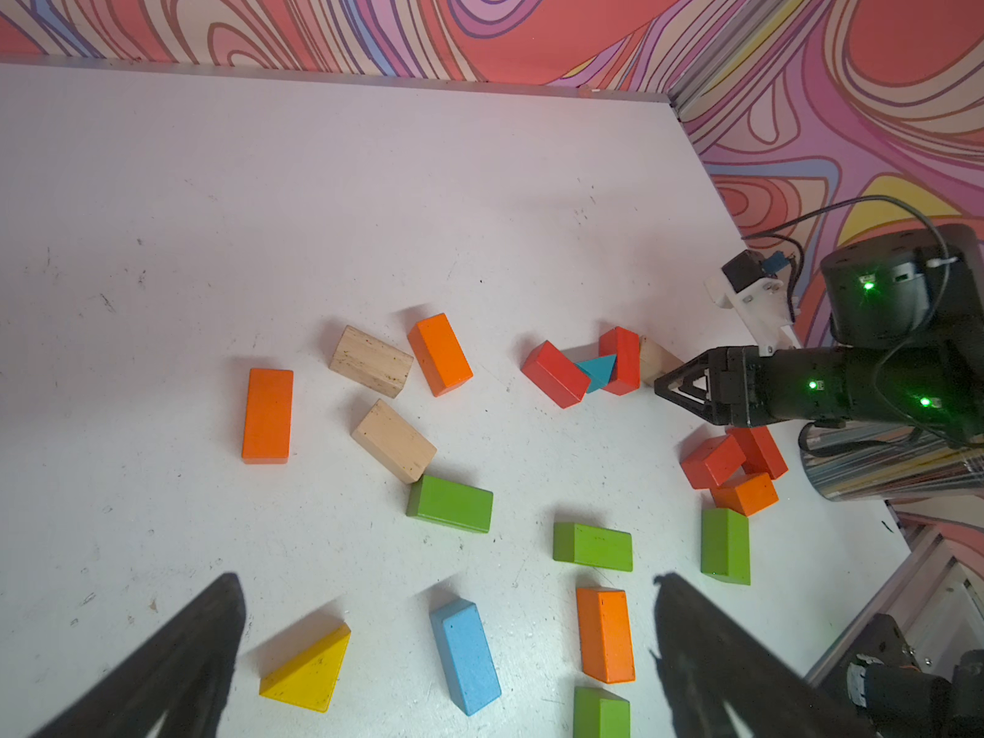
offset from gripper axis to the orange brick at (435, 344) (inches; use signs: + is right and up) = (-0.3, -2.4)
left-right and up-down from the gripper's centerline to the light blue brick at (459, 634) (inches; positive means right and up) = (0.4, -7.9)
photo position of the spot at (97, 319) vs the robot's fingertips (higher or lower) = higher
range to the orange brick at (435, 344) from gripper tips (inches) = 10.6
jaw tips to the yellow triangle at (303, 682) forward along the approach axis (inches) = 3.0
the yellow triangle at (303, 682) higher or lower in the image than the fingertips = lower
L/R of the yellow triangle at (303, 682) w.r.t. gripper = left
